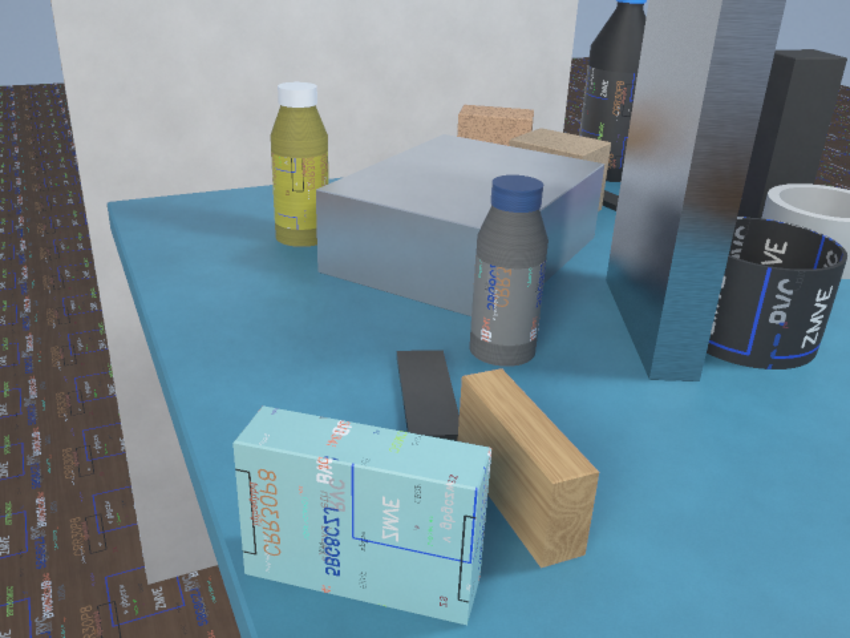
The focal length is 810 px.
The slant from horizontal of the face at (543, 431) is 0°.
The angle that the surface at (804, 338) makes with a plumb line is 1°.
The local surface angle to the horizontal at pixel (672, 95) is 90°.
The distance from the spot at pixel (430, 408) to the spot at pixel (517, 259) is 4.0 inches.
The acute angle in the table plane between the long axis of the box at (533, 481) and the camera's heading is 24°.
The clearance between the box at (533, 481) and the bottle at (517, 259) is 3.2 inches.
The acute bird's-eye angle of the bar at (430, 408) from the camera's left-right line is 84°.
